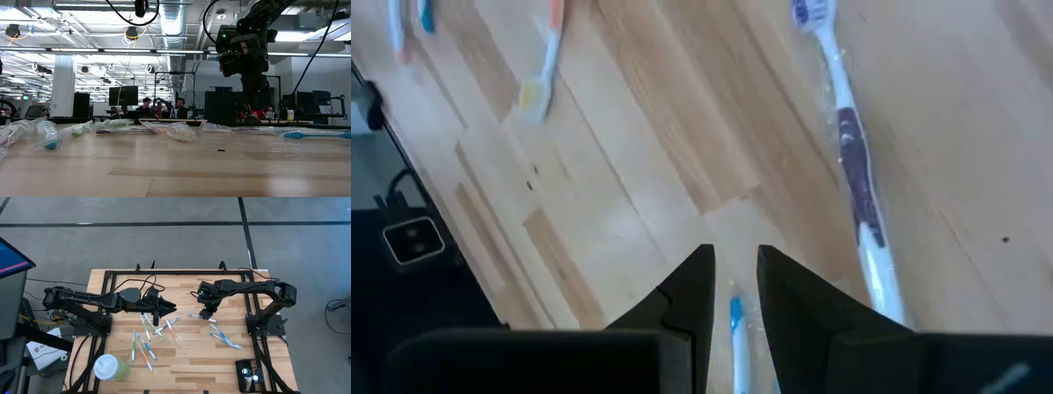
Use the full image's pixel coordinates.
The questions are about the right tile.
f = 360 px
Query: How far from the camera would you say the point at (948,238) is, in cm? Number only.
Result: 14.9
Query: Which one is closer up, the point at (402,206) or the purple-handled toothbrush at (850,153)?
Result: purple-handled toothbrush at (850,153)
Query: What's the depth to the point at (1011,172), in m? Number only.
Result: 0.132
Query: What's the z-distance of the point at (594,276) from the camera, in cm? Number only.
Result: 28.2
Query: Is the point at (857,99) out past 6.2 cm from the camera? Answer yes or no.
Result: yes
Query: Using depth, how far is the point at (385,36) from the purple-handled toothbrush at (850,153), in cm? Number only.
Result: 44.8
